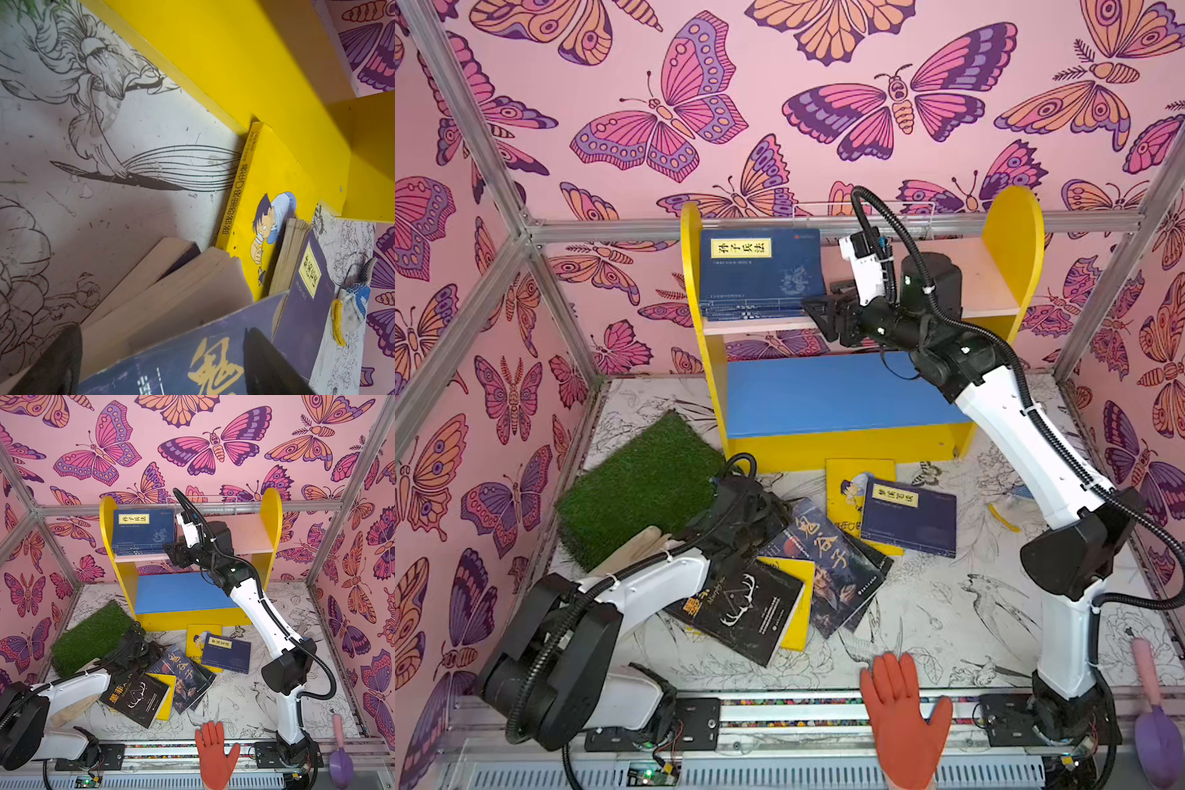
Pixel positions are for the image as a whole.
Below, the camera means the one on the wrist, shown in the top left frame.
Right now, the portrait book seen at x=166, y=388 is 4.4 centimetres from the gripper tips.
